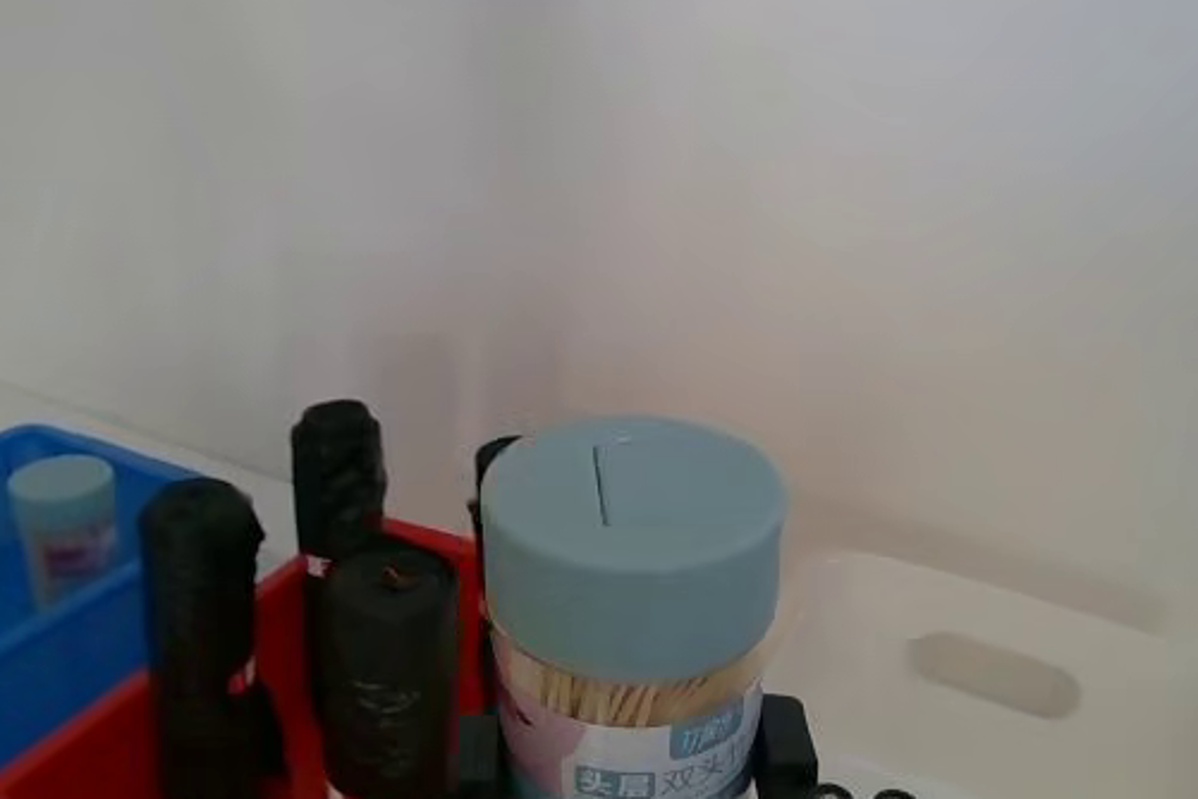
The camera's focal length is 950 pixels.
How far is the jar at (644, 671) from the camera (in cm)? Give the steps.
Actual span ≈ 3.8 cm
Endpoints: (500, 671), (759, 671)
Span in the image = 759 - 500 = 259 px
Distance from the camera = focal length × actual span / span in the image = 950 × 3.8 / 259 = 13.9 cm
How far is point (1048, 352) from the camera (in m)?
0.440
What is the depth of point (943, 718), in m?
0.458
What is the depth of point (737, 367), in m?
0.508
